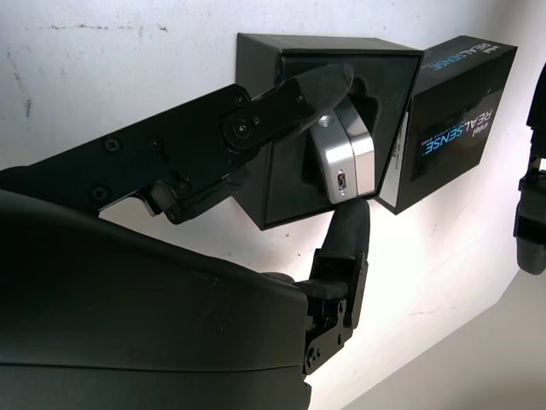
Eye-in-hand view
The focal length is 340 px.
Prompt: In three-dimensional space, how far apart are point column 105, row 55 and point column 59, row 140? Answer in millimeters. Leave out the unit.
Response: 40

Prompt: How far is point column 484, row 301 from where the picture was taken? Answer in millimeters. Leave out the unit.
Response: 825

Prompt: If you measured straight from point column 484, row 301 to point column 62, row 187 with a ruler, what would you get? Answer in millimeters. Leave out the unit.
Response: 968

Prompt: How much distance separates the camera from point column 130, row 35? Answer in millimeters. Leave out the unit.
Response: 132

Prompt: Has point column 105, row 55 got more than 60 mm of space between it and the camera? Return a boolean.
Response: True

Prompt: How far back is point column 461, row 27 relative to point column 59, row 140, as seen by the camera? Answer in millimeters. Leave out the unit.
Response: 92

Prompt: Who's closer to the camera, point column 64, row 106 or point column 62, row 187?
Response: point column 62, row 187

